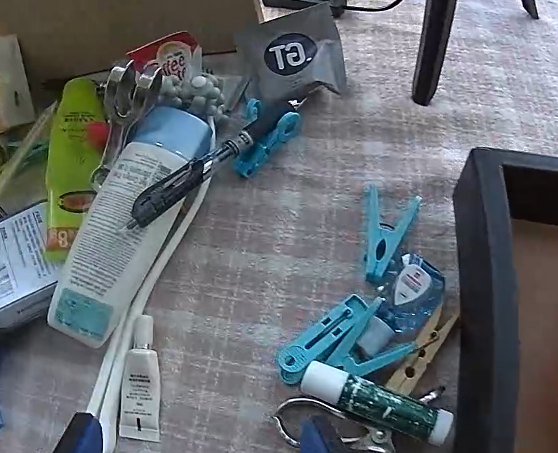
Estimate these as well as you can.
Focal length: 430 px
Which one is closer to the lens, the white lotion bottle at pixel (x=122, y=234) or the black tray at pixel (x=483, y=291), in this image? The nearer one is the black tray.
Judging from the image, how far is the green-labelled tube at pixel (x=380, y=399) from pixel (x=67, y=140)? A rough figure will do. Around 249 mm.
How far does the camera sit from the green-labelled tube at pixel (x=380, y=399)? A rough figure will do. Approximately 169 mm.
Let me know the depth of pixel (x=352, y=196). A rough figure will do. The camera is 243 mm from pixel (x=352, y=196).
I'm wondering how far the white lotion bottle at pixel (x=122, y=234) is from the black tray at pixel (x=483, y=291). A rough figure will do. Approximately 175 mm.
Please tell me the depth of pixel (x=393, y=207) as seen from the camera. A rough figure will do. Roughly 238 mm from the viewpoint.
